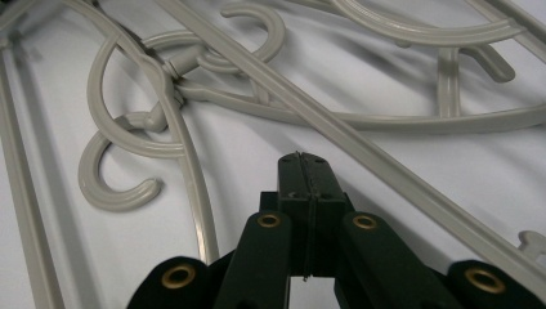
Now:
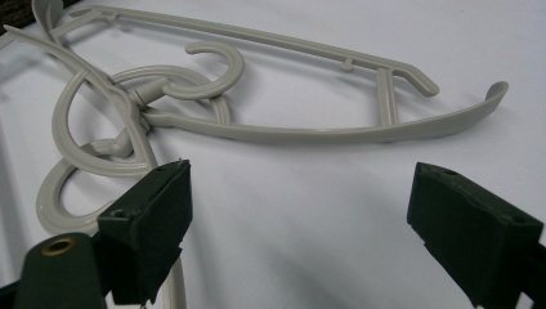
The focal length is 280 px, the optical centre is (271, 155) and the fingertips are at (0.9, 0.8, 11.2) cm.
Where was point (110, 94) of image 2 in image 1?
[142, 63]
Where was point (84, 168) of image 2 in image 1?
[120, 145]
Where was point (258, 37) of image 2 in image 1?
[301, 0]
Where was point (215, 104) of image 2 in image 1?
[253, 79]
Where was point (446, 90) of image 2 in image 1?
[522, 73]
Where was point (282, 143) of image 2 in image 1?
[324, 127]
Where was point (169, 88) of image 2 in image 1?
[204, 59]
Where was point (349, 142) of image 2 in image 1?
[399, 132]
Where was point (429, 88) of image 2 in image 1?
[503, 72]
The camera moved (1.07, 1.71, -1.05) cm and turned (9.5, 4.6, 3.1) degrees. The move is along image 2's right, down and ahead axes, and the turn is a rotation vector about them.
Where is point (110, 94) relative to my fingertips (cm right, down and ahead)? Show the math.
Match in image 1: (142, 63)
Lens distortion: small
Corrected for the turn = (142, 63) rotated by (-9.5, -4.6, -3.1) degrees = (116, 117)
Parallax in y = 117 - 94 = 23 px
Pixels from centre = 117 - 155 = -38 px
Depth = (focal length · move down - pixels from centre · move ahead) / parallax = (280 · 1.71 - (-38) · (-1.05)) / 23 = (478.8 - 39.9) / 23 = 438.9 / 23 = 19.1 cm
Right of the camera = (x - centre x) · depth / focal length = (110 - 271) · 19.1 / 280 = -11.0 cm
Down from the camera = (y - centre y) · depth / focal length = (94 - 155) · 19.1 / 280 = -4.2 cm
Offset = (right, down, depth) - fingertips = (-11.0, -4.2, 19.1) - (0.9, 0.8, 11.2) = (-11.9, -5.0, 7.9) cm
Would the fingertips close on that exact spot? no
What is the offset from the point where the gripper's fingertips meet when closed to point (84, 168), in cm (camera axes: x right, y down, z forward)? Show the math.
Match in image 1: (120, 145)
Lens distortion: small
Corrected for the turn = (120, 145) rotated by (-9.5, -4.6, -3.1) degrees = (89, 202)
Parallax in y = 202 - 168 = 34 px
Pixels from centre = 202 - 155 = 47 px
Depth = (focal length · move down - pixels from centre · move ahead) / parallax = (280 · 1.71 - 47 · (-1.05)) / 34 = (478.8 - (-49.35)) / 34 = 528.15 / 34 = 15.5 cm
Right of the camera = (x - centre x) · depth / focal length = (84 - 271) · 15.5 / 280 = -10.4 cm
Down from the camera = (y - centre y) · depth / focal length = (168 - 155) · 15.5 / 280 = 0.7 cm
Offset = (right, down, depth) - fingertips = (-10.4, 0.7, 15.5) - (0.9, 0.8, 11.2) = (-11.3, -0.1, 4.3) cm
Would the fingertips close on that exact spot? no
